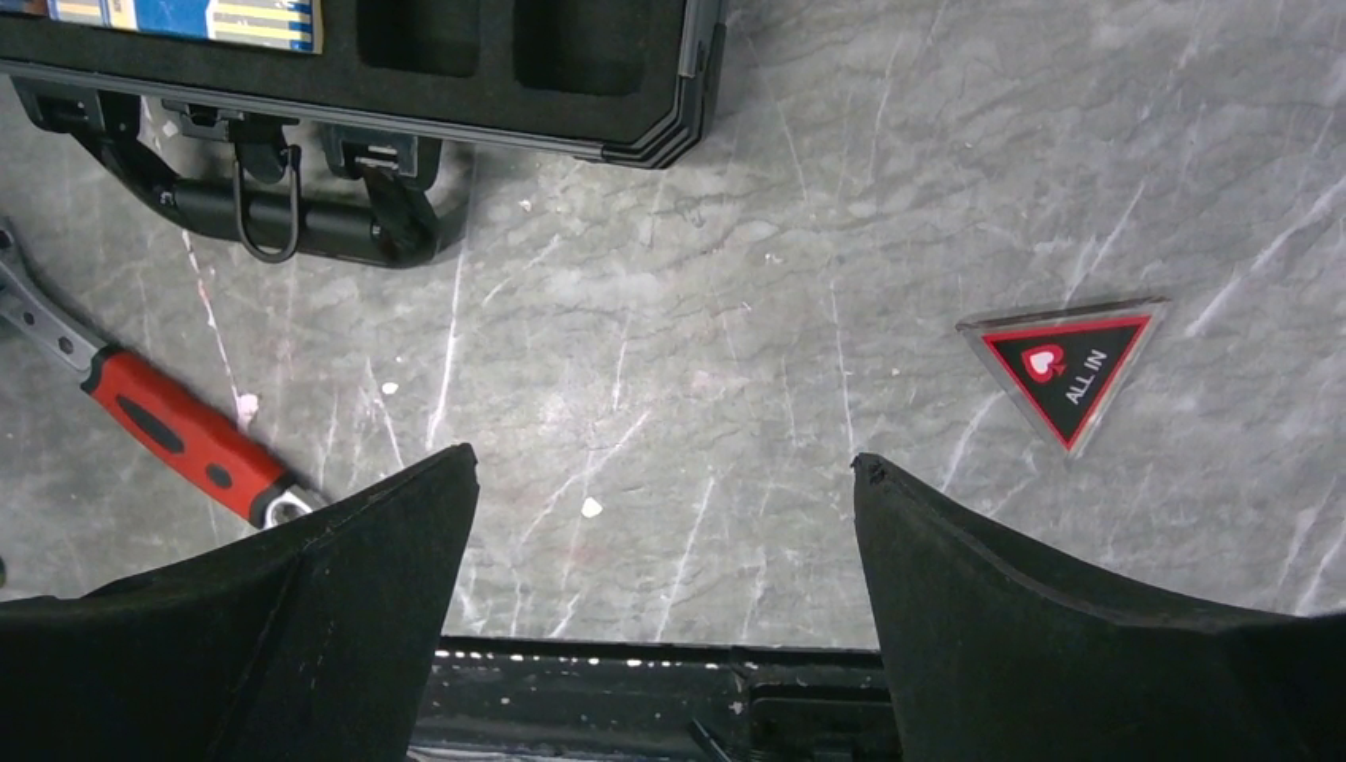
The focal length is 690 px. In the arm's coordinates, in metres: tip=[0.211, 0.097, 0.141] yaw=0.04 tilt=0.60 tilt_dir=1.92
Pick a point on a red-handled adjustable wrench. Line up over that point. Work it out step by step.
Red-handled adjustable wrench: at (184, 432)
Going straight down, the gripper lands at: (741, 328)
Gap right in the picture ≈ -0.259 m
Gap up in the picture ≈ -0.057 m
Picture right, in the arm's axes = (cos(yaw), sin(yaw)) = (cos(0.04), sin(0.04)) = (0.999, 0.040)
Picture up, in the arm's axes = (-sin(yaw), cos(yaw)) = (-0.040, 0.999)
Move = gap right × picture right + gap up × picture up = -0.259 × (0.999, 0.040) + (-0.057) × (-0.040, 0.999) = (-0.256, -0.067) m
Goal = tip + move = (0.211, 0.097) + (-0.256, -0.067) = (-0.045, 0.030) m
Length of the move = √((-0.256)² + (-0.067)²) = 0.265 m
Already lined up (within 0.02 m)? 0.265 ≥ 0.02, so no
